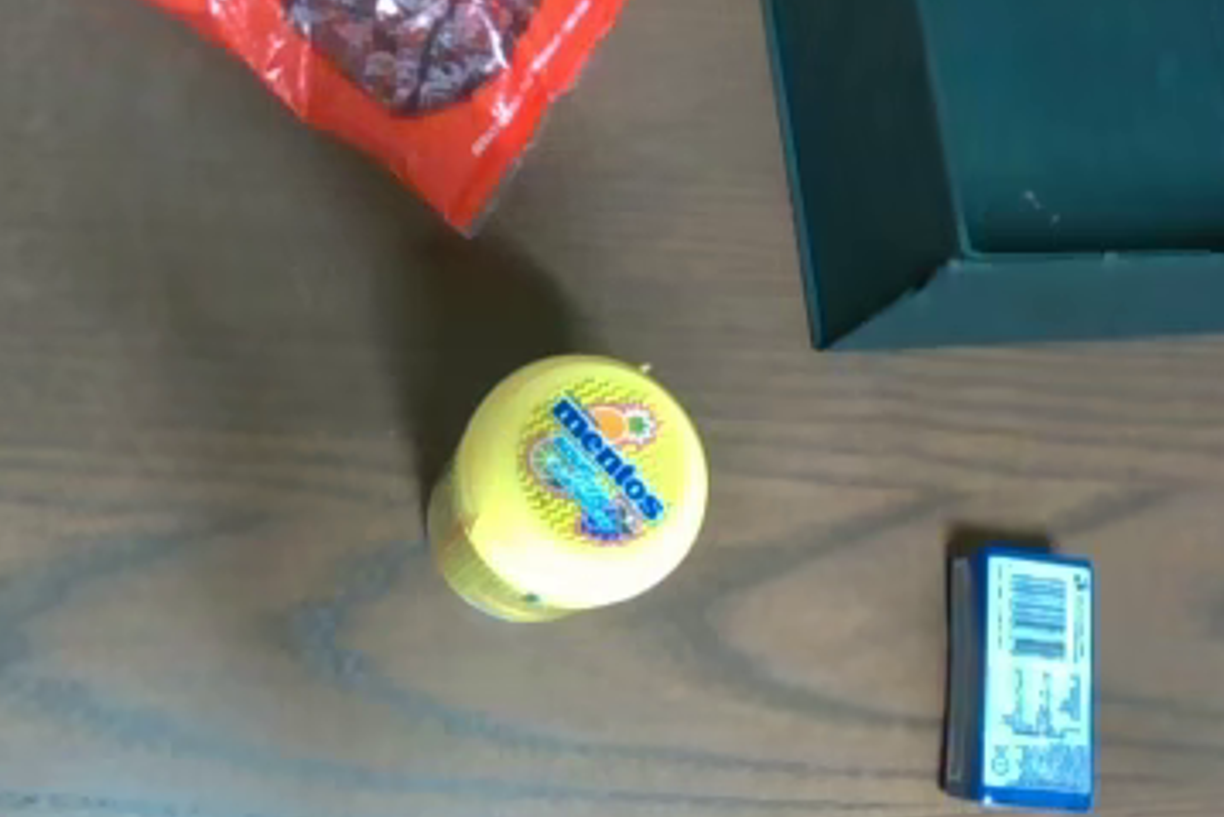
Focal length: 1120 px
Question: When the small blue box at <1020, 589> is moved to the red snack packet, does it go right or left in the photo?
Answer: left

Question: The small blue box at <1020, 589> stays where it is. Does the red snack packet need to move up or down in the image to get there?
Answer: down

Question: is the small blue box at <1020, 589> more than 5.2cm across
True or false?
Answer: false

